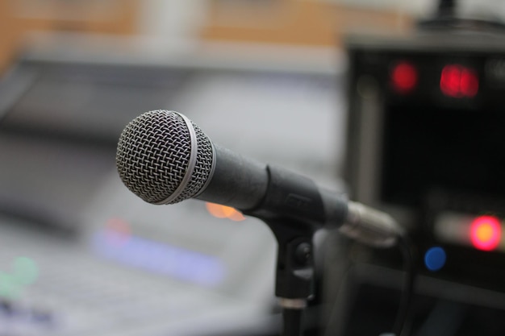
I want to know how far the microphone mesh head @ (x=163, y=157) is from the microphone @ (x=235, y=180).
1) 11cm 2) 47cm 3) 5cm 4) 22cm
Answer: 3) 5cm
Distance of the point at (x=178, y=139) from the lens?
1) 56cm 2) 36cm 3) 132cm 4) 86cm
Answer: 1) 56cm
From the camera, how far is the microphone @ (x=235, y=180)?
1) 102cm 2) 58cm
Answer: 2) 58cm
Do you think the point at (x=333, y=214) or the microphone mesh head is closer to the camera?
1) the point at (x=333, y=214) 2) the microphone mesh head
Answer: 2) the microphone mesh head
